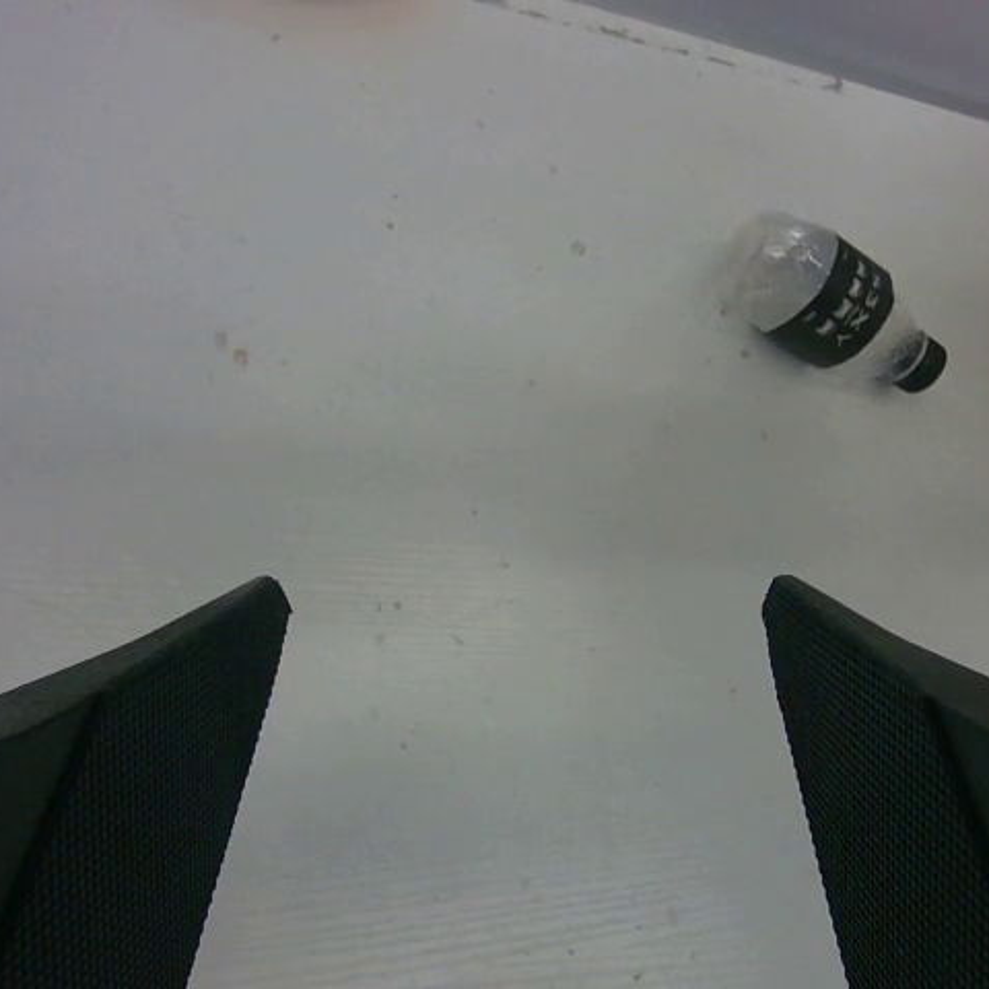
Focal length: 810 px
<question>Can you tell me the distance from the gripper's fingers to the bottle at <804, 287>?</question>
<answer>Close to 31.5 centimetres.</answer>
